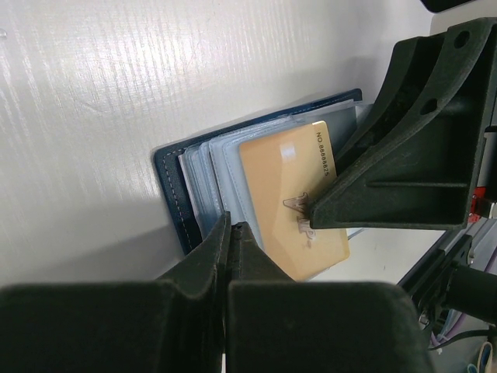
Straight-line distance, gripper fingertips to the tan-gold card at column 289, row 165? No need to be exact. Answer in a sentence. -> The distance separating the tan-gold card at column 289, row 165 from the fingertips is 4cm.
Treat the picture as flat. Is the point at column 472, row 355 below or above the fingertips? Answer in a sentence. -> The point at column 472, row 355 appears below the fingertips in the picture.
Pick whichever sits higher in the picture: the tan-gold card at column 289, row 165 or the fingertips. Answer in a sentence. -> The tan-gold card at column 289, row 165 is higher in the picture.
